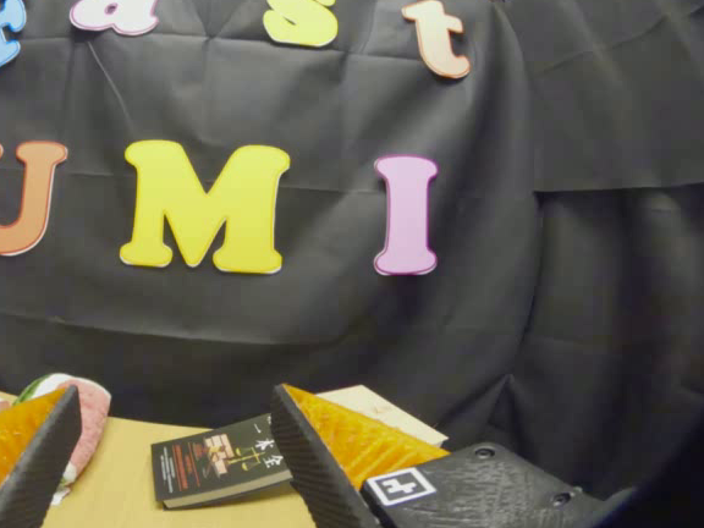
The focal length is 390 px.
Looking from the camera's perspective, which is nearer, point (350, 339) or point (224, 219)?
point (224, 219)

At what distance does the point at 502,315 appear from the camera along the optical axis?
1034 mm

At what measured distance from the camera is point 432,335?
98.4 cm

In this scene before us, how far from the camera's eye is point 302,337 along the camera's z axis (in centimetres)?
85.9

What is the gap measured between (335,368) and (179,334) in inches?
14.62

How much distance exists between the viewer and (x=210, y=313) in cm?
78.9

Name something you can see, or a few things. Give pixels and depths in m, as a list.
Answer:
- dark book (216, 460): 0.521 m

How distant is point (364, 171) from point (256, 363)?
21.37 inches

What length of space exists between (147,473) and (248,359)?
1.211ft

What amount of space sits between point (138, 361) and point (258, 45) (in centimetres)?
87.1

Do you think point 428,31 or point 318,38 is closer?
point 318,38

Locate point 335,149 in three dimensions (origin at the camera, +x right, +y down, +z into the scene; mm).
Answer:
(-27, -287, 849)

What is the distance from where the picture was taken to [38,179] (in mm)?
631

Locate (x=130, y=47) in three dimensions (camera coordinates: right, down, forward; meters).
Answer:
(-0.461, -0.571, 0.658)

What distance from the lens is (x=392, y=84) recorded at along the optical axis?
34.42 inches

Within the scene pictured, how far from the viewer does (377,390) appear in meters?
0.961

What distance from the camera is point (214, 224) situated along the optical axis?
77.7 centimetres
